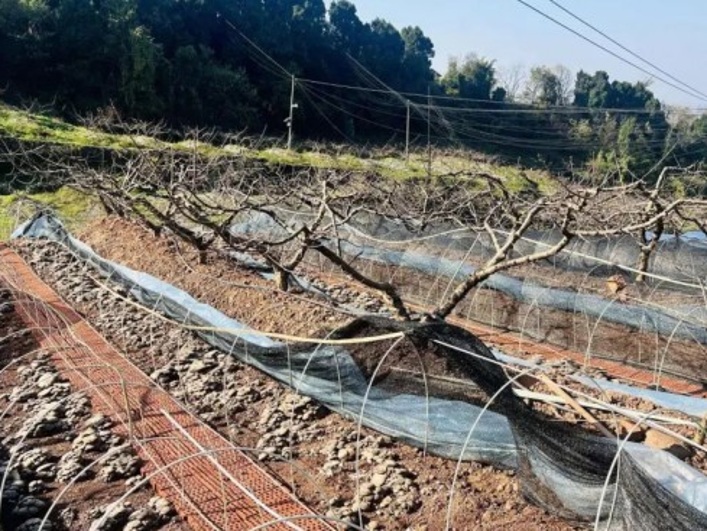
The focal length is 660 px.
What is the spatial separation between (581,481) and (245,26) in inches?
1528

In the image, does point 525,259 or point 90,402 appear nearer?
point 525,259

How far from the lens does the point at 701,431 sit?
15.5 ft

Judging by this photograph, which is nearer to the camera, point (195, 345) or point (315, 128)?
point (195, 345)

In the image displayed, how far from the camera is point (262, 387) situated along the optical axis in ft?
23.5

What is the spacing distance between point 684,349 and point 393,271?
5.64 metres

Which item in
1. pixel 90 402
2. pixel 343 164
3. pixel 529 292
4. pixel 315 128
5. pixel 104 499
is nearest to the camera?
pixel 104 499

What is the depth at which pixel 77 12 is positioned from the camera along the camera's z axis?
29942mm

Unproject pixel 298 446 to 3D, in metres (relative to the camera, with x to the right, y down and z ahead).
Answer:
(-0.49, 1.64, 6.00)

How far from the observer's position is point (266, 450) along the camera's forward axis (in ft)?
16.7

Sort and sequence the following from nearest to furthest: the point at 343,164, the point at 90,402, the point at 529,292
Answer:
the point at 90,402, the point at 529,292, the point at 343,164

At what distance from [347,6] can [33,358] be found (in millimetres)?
43164

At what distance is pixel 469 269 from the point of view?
11817 mm

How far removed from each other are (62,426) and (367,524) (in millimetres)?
3094

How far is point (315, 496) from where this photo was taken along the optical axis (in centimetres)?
518

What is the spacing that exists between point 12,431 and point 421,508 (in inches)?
152

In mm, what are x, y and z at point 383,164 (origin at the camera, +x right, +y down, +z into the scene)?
(1375, -4552, 29609)

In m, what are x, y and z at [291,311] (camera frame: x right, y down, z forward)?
(-0.80, 0.60, 8.57)

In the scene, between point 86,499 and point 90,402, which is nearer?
point 86,499

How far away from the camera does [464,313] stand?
11255mm

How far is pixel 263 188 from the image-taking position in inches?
580

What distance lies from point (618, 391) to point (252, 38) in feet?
118

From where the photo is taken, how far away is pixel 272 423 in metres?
6.39
